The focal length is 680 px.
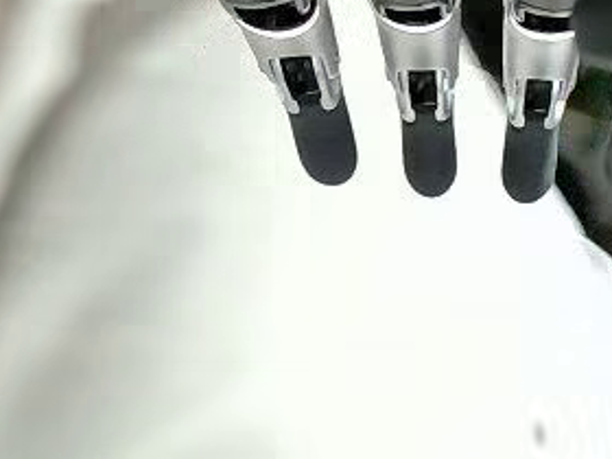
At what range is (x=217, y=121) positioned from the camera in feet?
1.62

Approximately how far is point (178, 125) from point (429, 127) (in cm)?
33.2

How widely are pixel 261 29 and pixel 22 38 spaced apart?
49.7 cm

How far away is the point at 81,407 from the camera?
38.6cm

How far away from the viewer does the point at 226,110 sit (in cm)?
49.8

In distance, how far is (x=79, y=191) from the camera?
471 mm

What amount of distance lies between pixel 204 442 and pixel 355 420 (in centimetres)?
10.0

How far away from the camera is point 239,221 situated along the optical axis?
1.490ft

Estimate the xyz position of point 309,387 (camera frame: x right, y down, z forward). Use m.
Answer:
(0.003, 0.096, 0.420)

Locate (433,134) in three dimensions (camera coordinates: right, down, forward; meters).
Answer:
(0.033, -0.024, 0.177)

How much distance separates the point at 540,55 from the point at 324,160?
61mm

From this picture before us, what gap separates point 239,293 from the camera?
428 mm

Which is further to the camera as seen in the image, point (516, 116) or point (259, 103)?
point (259, 103)

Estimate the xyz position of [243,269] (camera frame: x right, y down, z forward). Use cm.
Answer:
(-3.4, 2.6, 43.7)

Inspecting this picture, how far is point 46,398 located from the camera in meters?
0.40

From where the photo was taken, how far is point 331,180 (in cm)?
19.1

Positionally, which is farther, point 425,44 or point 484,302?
point 484,302

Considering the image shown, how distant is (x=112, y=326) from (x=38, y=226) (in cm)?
9.0

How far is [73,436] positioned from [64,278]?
9.9cm

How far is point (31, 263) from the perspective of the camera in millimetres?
452
